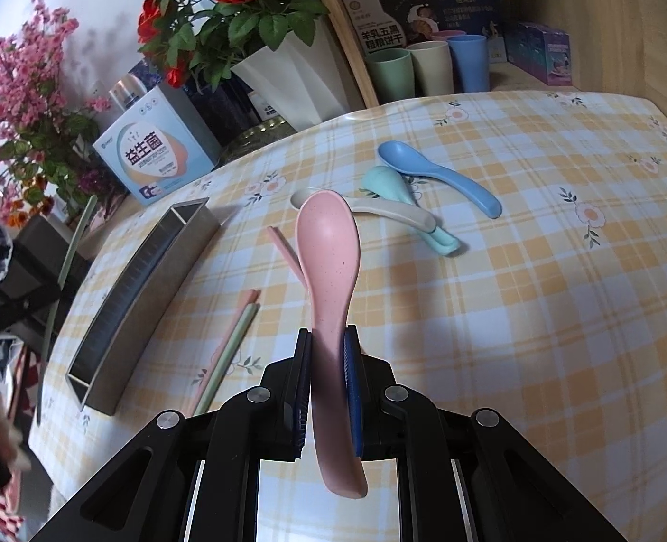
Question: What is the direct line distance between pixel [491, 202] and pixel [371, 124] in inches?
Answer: 8.9

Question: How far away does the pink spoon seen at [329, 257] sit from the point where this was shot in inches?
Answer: 5.5

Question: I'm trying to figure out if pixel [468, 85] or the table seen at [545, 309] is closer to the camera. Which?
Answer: table seen at [545, 309]

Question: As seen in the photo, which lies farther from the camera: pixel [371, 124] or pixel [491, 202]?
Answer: pixel [371, 124]

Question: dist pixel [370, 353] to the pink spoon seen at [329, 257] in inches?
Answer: 3.0

